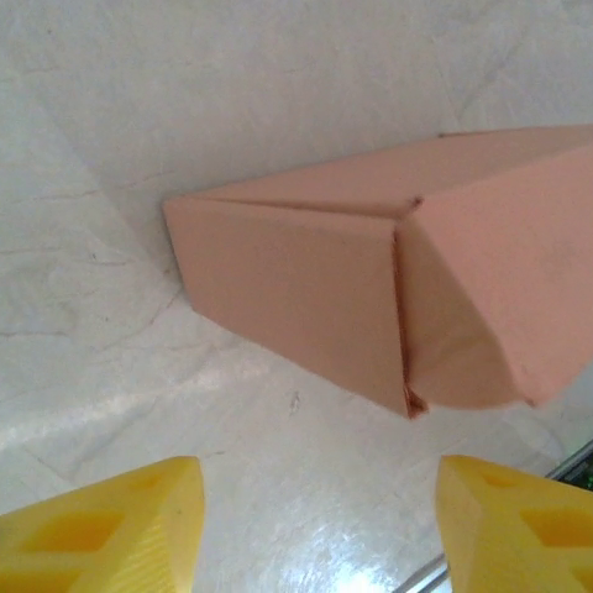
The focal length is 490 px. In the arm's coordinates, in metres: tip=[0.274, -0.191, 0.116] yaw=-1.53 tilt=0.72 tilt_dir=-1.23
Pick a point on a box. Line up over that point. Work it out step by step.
Box: pixel (458, 272)
Going straight down, the gripper lands at: (131, 345)
Error right in the image ≈ 0.017 m
Error up in the image ≈ 0.040 m
Image right, in the arm's axes = (cos(yaw), sin(yaw)) = (cos(-1.53), sin(-1.53)) = (0.041, -0.999)
Image up, in the arm's axes = (-sin(yaw), cos(yaw)) = (0.999, 0.041)
Move = error right × image right + error up × image up = 0.017 × (0.041, -0.999) + 0.040 × (0.999, 0.041) = (0.041, -0.015) m
New position = tip + move = (0.274, -0.191) + (0.041, -0.015) = (0.315, -0.206) m
Distance to move = √(0.041² + (-0.015)²) = 0.044 m
Lined up to begin with (within 0.02 m)? 0.044 ≥ 0.02, so no
